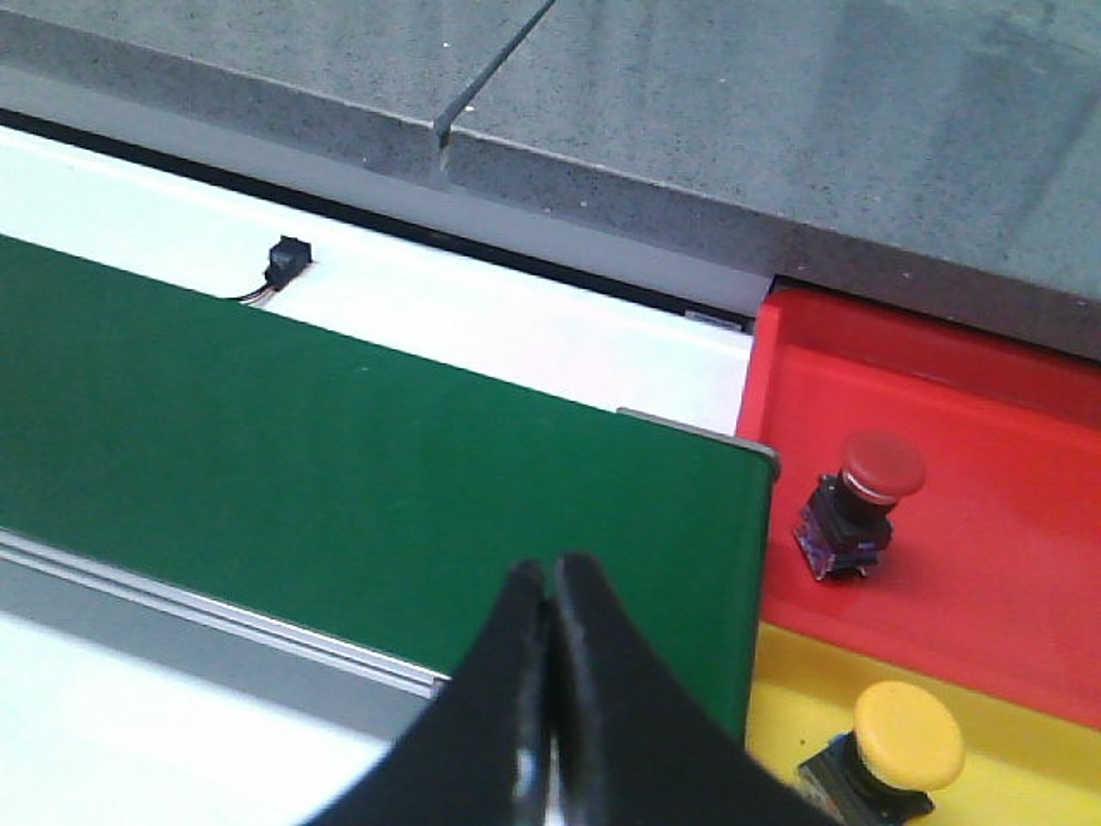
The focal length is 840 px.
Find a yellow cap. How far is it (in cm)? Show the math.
Location: (907, 735)
Endpoints: (855, 736), (960, 736)
Span in pixels = 960 - 855 = 105 px
Real span ≈ 3.7 cm
Depth = focal length × real span / span in pixels = 840 × 3.7 / 105 = 29.6 cm
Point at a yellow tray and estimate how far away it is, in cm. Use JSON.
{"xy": [1034, 764], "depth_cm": 36.8}
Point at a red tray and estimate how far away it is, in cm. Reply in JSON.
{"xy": [981, 601], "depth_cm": 43.0}
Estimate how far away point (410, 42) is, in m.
0.597
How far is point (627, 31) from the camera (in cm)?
66.6
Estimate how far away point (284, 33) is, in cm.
57.9
